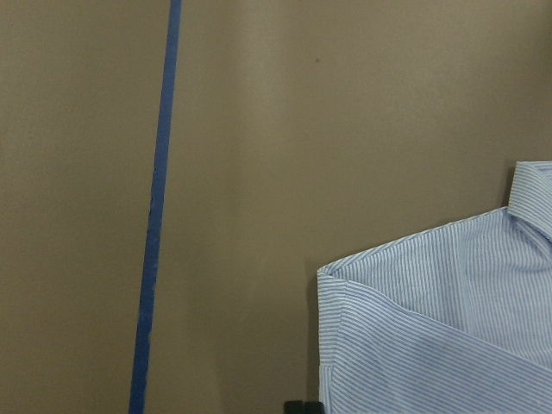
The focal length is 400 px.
Input: Estimate the true distance between the spot at (x=79, y=256) and the spot at (x=24, y=385).
Output: 3.5in
Input: If you measured straight from the spot at (x=411, y=354) to the spot at (x=518, y=23) with a ruler, what would you get?
Output: 11.5in
Input: Estimate the camera's range to the spot at (x=431, y=30).
Output: 13.3in
Input: From the camera, how far is the spot at (x=24, y=385)?
Output: 10.1in
Input: Note to self: check how much farther the spot at (x=518, y=23) is from the camera than the spot at (x=79, y=256).
Output: 2.4in
Input: Estimate how far from the lens the spot at (x=499, y=47) is.
Output: 13.2in
Input: Work out how far the spot at (x=130, y=153) is from the camera's viewpoint.
Output: 11.9in
